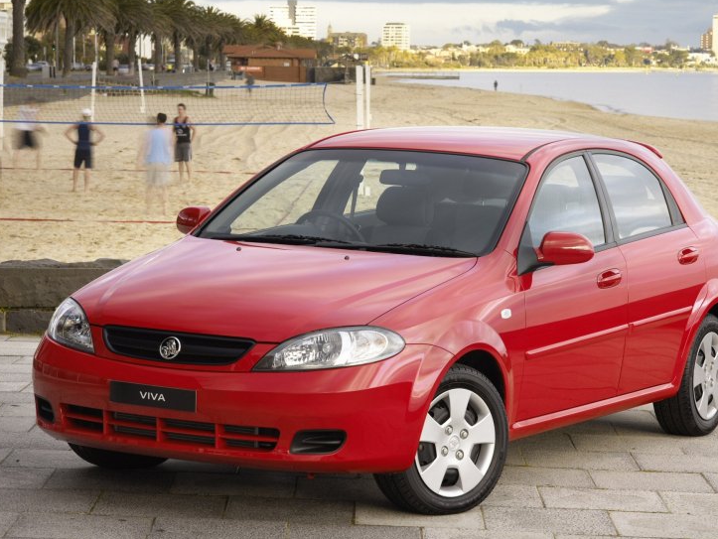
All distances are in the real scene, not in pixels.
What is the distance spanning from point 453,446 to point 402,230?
3.49 ft

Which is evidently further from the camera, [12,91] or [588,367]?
[12,91]

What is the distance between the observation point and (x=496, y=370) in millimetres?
5652

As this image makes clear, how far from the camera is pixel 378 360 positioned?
5004 millimetres

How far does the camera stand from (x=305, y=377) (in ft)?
16.2

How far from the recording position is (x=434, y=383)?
513cm

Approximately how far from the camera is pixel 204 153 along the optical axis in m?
34.8

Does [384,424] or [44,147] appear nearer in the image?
[384,424]

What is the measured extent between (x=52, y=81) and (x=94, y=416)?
217ft

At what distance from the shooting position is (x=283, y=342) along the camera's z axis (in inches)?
196

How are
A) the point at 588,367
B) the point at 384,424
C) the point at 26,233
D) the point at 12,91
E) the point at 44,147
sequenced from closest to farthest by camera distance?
the point at 384,424, the point at 588,367, the point at 26,233, the point at 44,147, the point at 12,91

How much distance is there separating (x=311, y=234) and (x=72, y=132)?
3309cm

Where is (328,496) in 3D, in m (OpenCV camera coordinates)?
(-0.13, 0.94, 5.68)

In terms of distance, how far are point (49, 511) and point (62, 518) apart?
0.12 m

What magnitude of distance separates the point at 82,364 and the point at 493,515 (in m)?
1.72

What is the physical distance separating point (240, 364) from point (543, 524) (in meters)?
1.36

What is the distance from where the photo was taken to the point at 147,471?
19.9 feet

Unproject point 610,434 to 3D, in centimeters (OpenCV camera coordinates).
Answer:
(132, 87, 721)

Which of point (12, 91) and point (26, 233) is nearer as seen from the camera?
point (26, 233)

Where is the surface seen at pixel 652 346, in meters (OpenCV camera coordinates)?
(1.43, 0.38, 6.68)

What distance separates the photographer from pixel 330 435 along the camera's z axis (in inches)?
199

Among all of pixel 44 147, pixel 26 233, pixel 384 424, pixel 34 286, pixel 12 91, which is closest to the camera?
pixel 384 424

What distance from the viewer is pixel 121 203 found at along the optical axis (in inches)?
938
